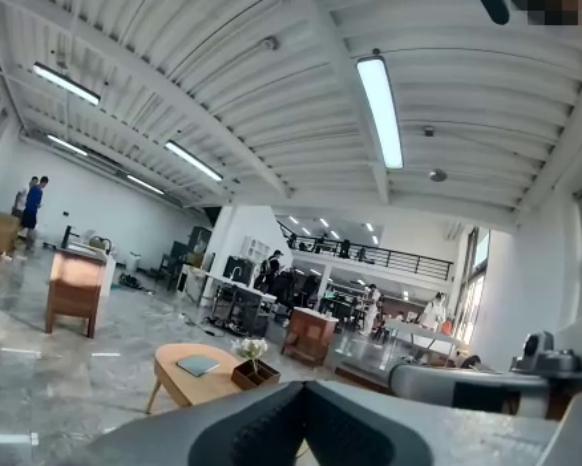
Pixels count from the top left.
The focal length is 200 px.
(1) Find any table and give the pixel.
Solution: x=185, y=372
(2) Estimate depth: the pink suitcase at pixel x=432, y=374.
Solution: This image doesn't seem to have a pink suitcase in it.
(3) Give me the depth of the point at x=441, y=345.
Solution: 2.33 meters from the camera.
